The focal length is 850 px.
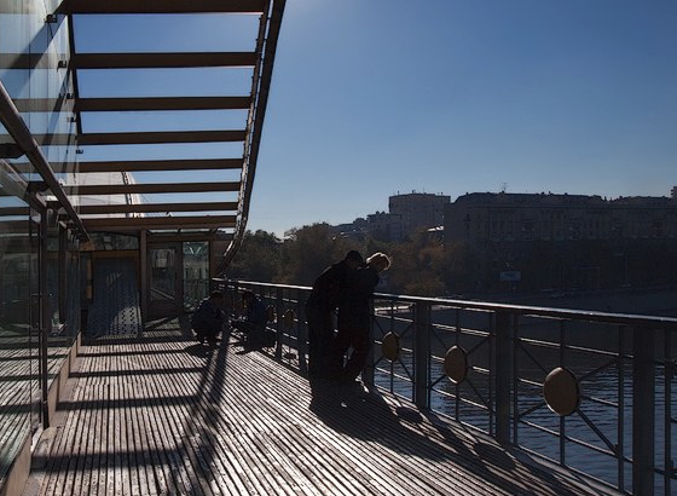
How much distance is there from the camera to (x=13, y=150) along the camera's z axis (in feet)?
16.3

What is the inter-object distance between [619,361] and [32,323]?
4.28 metres

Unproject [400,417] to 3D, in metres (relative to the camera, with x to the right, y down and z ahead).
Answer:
(0.57, 1.58, 8.33)

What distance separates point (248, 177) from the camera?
13890 millimetres

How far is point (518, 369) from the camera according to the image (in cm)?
698

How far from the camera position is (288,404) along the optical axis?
929cm

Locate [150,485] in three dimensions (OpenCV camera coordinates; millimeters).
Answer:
(-1268, 1585, 5806)

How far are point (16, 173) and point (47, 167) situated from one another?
5.75 ft

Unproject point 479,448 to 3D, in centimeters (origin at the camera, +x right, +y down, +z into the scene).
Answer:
(107, 152, 689)

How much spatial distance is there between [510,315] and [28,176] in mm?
3836

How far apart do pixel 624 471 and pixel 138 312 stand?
17.8 meters

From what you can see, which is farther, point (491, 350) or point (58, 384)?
point (58, 384)

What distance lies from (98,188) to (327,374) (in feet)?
17.7

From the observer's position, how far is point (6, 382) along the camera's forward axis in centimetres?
493

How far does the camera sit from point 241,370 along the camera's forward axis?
40.5 ft

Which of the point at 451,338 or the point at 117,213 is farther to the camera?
the point at 117,213

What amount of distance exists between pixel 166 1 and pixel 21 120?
419cm

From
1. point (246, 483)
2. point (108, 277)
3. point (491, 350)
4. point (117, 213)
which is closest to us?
point (246, 483)

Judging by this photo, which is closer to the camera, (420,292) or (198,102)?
(198,102)

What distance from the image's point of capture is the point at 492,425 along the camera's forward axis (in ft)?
24.2

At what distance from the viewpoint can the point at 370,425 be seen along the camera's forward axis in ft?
26.3

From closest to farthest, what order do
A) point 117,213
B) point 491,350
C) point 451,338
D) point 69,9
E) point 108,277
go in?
point 491,350
point 69,9
point 451,338
point 117,213
point 108,277

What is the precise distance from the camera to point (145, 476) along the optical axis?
6.09 meters
